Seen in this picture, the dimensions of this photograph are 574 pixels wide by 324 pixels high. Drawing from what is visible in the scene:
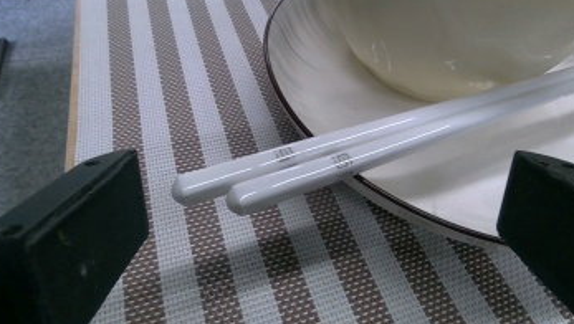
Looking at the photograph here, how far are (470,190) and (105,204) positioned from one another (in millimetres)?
127

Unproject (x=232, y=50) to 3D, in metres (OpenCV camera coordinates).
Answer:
(-0.030, -0.061, 0.197)

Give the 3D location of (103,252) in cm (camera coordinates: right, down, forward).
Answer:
(-3.6, 1.8, 7.0)

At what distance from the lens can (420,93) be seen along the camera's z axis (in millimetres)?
155

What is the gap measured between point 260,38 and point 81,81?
0.094 metres

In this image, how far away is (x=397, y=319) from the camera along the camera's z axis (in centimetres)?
11.3

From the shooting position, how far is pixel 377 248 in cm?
12.9

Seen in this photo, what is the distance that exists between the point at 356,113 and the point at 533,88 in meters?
0.068

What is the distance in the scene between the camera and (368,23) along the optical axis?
0.137 meters

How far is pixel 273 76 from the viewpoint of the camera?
5.26 inches

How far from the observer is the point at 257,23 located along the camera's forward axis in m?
0.215

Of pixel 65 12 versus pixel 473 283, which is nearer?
pixel 473 283

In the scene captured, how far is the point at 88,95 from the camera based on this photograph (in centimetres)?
16.9

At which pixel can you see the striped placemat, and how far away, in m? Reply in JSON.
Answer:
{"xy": [222, 258], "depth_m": 0.124}

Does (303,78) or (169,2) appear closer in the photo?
(303,78)

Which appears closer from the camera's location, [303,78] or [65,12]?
[303,78]

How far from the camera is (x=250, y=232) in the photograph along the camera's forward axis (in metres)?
0.130

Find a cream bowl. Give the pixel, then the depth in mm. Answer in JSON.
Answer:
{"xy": [463, 25], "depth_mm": 113}

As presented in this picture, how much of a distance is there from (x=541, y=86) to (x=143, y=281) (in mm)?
158

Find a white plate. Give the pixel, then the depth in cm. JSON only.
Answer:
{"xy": [313, 76], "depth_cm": 17.1}
